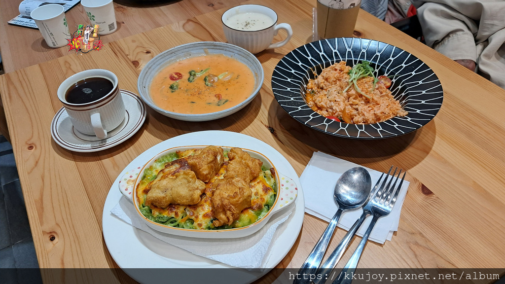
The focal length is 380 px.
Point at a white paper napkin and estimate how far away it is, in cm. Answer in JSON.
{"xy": [219, 246], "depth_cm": 41.9}
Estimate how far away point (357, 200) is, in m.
0.473
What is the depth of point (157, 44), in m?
0.772
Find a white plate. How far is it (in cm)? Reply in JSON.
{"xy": [92, 142], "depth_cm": 55.7}
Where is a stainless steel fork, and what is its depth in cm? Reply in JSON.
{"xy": [378, 213], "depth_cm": 46.2}
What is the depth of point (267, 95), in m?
0.642
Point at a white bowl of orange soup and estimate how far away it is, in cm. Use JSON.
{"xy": [201, 81], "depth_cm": 64.2}
